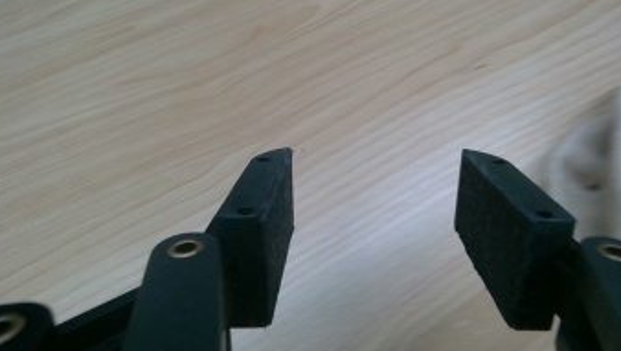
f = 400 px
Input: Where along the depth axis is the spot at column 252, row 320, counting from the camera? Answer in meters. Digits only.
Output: 0.08
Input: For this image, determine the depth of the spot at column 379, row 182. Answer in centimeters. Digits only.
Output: 19
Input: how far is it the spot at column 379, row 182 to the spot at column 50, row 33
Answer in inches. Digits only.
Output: 11
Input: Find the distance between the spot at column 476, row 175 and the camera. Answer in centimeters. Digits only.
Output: 9
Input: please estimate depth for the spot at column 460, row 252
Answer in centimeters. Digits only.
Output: 16
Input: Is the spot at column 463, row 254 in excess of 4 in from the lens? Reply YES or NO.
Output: YES.
